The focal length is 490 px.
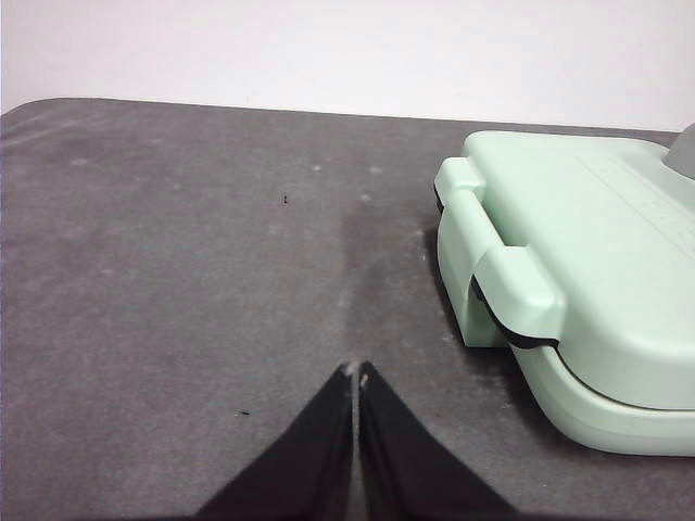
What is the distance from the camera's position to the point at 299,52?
2.121ft

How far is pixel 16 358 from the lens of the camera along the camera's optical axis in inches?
10.70

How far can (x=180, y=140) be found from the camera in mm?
564

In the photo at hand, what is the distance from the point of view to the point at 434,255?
393mm

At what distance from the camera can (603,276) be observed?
0.224 metres

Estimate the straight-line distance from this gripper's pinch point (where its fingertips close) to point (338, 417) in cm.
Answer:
3.1

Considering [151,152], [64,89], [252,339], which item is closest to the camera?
[252,339]

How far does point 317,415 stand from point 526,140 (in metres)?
0.334

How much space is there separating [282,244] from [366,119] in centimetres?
34.6

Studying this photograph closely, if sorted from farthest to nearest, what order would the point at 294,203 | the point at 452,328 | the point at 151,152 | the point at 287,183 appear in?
the point at 151,152
the point at 287,183
the point at 294,203
the point at 452,328

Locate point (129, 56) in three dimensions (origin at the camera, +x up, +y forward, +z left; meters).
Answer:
(0.263, 0.637, 0.290)

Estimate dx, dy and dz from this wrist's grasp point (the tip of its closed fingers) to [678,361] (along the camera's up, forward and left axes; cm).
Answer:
(-0.9, 6.7, -12.3)

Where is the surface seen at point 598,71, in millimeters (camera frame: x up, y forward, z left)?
(262, 682, -334)

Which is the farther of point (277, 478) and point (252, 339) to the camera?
point (252, 339)

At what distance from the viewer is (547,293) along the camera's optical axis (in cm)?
22.3

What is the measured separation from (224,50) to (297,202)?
30.8 cm

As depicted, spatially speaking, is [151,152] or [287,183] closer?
[287,183]

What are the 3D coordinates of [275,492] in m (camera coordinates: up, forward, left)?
(-0.033, 0.071, 0.012)

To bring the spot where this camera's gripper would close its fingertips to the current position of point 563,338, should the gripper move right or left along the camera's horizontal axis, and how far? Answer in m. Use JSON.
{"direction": "right", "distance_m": 0.090}

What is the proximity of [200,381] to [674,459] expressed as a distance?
24.7cm

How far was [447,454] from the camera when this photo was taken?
8.1 cm

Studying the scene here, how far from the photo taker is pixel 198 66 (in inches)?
25.52

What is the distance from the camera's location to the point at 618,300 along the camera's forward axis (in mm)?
210

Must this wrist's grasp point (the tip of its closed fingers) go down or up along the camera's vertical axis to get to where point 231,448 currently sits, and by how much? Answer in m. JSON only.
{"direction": "down", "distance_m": 0.060}

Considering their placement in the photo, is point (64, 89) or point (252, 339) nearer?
point (252, 339)

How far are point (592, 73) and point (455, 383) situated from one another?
1.925 ft

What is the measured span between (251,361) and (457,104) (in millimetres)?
540
